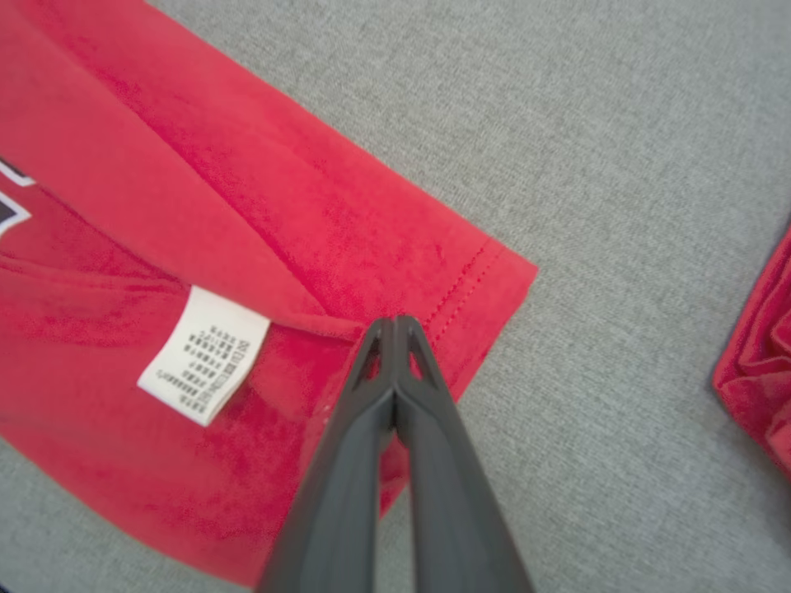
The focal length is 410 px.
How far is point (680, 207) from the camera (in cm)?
14.5
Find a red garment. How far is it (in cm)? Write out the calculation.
Position in the image: (204, 190)
Endpoints: (4, 437), (242, 68)
Size in the image = √((242 - 4)² + (437 - 68)²) = 439 px
Actual size ≈ 13.6 cm
Depth = focal length · actual size / size in the image = 410 · 13.6 / 439 = 12.7 cm
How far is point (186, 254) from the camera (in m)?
0.12
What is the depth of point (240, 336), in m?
0.11
